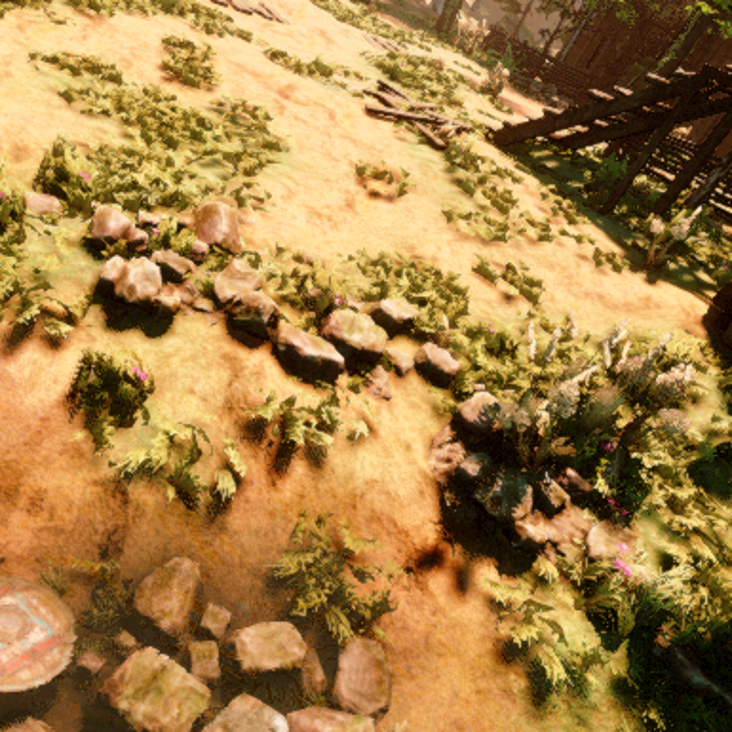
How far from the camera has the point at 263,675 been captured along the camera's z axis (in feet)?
12.2

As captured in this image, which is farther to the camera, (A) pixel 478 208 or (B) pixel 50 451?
(A) pixel 478 208

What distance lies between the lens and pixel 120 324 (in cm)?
456

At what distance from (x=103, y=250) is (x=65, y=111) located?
2396 millimetres

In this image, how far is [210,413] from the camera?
4.42 metres

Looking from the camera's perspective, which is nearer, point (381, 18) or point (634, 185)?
point (634, 185)

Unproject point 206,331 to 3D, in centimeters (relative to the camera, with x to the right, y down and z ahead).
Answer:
(-133, -29, 485)

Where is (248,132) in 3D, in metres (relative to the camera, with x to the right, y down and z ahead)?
(-1.52, -3.00, 7.44)

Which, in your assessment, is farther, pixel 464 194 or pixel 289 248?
pixel 464 194

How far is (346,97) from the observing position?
31.2 feet

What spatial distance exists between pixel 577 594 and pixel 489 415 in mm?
1408

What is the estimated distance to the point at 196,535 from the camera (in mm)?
4155

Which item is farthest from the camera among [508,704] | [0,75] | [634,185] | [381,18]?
[381,18]

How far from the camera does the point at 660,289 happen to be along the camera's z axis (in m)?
7.89

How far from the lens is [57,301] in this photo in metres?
4.31

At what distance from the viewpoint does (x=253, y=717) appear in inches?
135

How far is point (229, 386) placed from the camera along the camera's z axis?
4.56 metres

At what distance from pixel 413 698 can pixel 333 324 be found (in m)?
2.80

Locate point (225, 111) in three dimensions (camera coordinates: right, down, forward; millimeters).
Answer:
(-1852, -3346, 7568)

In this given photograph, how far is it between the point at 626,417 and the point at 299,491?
3262 mm

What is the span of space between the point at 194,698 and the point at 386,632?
1.42m

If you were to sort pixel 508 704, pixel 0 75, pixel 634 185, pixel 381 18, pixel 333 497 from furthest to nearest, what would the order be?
pixel 381 18 > pixel 634 185 > pixel 0 75 > pixel 333 497 > pixel 508 704

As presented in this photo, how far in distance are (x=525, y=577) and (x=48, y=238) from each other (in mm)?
4559
